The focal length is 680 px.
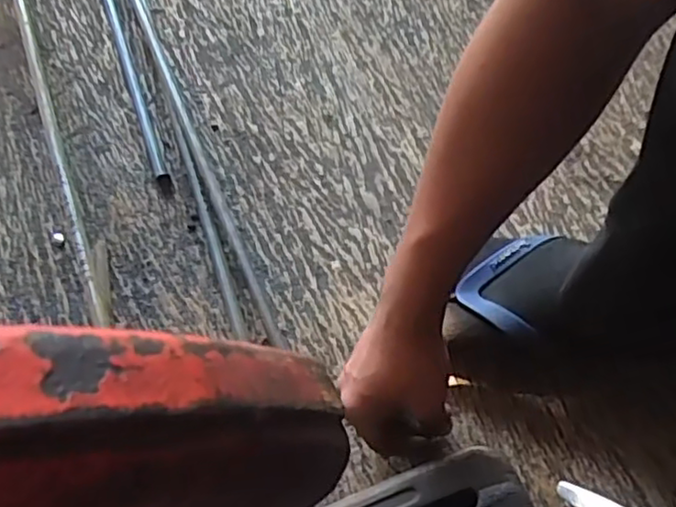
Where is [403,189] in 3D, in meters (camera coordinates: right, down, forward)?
(0.061, -0.060, 0.647)

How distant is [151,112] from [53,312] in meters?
0.230

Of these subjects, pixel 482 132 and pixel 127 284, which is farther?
pixel 127 284

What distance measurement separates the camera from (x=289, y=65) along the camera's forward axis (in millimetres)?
722

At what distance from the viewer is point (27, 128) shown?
67.5 cm

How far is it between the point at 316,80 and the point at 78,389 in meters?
0.663

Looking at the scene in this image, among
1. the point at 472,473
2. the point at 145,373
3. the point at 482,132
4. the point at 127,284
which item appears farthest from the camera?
the point at 127,284

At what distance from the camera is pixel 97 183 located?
25.32 inches

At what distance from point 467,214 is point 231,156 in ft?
1.061

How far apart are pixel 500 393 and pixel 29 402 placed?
51.2cm

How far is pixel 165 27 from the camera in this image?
0.744 meters

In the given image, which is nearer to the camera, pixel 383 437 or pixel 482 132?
pixel 482 132

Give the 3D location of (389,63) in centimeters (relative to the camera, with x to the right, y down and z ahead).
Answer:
(5.3, -19.7, 72.5)

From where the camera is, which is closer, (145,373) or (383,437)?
(145,373)

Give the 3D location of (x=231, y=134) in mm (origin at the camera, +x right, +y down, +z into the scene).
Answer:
(-106, -117, 676)

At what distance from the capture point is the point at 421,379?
1.485 feet

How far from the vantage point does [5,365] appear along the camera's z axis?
0.072 metres

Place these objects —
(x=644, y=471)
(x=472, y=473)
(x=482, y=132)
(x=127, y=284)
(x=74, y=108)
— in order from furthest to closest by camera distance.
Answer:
(x=74, y=108), (x=127, y=284), (x=644, y=471), (x=472, y=473), (x=482, y=132)

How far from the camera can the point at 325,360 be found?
0.561 metres

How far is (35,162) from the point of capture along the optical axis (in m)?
0.652

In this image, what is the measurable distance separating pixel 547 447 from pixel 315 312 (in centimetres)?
21.7

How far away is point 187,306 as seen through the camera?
1.915ft

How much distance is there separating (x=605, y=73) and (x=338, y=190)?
32.1 centimetres
